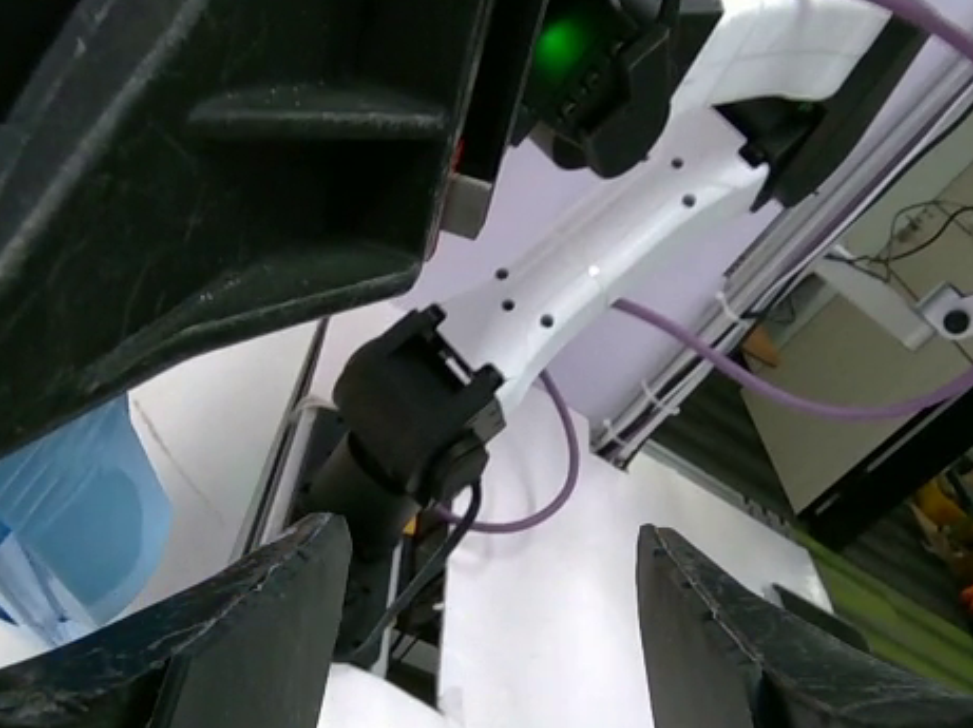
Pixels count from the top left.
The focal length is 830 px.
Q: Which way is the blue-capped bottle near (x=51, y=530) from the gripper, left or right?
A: left
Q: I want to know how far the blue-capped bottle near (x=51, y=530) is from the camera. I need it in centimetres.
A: ~8.7 cm
